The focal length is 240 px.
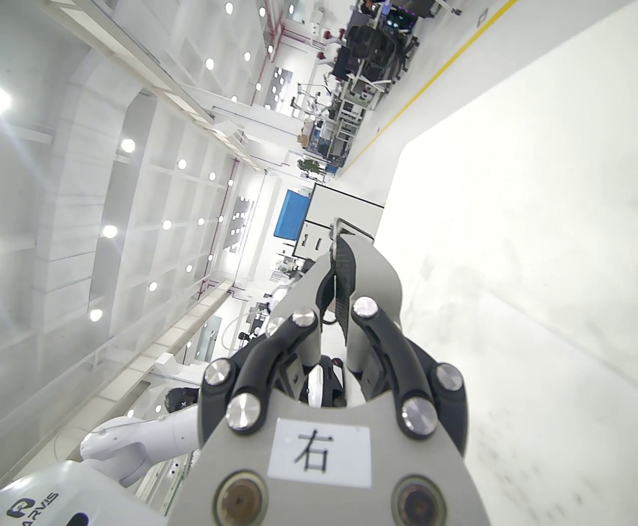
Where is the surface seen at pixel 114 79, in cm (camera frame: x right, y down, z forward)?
(-271.1, -219.2, 272.7)

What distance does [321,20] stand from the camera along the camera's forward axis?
5835 mm

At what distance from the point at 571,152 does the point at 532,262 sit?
0.356ft

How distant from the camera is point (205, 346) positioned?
249.46 inches

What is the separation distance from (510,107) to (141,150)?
15.641ft

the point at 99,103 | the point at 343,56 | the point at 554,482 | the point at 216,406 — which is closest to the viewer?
the point at 216,406

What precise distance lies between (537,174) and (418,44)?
4618 mm

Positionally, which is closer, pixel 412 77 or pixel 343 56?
pixel 412 77

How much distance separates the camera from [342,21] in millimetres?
5723

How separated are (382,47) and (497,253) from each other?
15.587 feet

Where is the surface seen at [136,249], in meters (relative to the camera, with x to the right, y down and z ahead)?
(-3.369, -0.014, 4.028)

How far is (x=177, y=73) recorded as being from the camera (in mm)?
3652

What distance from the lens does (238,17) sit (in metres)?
4.532

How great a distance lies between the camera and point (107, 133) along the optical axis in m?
2.877

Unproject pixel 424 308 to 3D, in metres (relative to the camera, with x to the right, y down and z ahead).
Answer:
(0.156, 0.090, 0.371)

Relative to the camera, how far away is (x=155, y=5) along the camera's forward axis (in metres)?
2.804

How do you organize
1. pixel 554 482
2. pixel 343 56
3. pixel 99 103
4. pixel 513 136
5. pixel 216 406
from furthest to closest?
1. pixel 343 56
2. pixel 99 103
3. pixel 513 136
4. pixel 554 482
5. pixel 216 406

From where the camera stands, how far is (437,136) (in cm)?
46.9

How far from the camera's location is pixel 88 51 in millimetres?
2294

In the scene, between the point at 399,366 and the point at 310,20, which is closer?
the point at 399,366

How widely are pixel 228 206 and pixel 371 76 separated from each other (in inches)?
181.75

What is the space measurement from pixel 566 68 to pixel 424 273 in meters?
0.301
